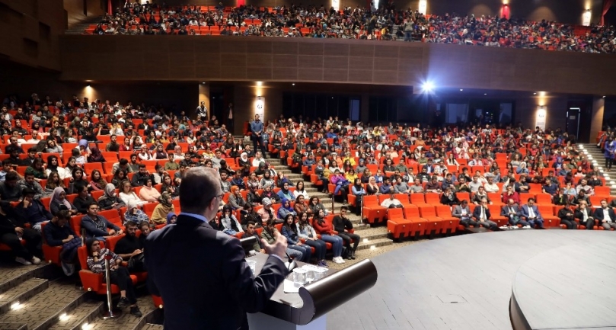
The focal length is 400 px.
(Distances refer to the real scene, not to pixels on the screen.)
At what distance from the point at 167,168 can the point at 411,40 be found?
900 cm

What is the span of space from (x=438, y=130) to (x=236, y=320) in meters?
13.6

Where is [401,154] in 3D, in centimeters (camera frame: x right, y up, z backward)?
(258, 29, -1089)

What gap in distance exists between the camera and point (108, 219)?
5137mm

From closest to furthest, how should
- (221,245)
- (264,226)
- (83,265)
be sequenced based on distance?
(221,245), (83,265), (264,226)

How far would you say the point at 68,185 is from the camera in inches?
229

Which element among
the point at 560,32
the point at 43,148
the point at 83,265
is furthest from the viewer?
the point at 560,32

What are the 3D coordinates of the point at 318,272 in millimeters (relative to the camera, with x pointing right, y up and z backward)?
(43, -431, -1587)

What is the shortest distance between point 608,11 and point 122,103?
21730mm

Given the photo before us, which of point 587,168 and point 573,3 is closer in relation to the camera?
point 587,168

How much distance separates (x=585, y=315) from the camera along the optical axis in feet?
7.82

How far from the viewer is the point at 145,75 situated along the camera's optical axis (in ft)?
40.2

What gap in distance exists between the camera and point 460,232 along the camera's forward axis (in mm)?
7637

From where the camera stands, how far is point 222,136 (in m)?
10.7

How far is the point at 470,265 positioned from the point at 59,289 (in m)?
4.18

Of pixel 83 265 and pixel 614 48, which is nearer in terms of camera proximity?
pixel 83 265

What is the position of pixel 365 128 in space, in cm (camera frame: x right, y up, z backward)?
(193, 122, -1316)

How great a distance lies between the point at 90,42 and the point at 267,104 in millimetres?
5856

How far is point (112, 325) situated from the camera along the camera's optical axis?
3496mm

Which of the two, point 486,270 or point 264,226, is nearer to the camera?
point 486,270

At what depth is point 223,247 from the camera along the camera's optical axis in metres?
1.16

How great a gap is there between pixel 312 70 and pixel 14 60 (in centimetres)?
795

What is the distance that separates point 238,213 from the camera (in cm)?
607
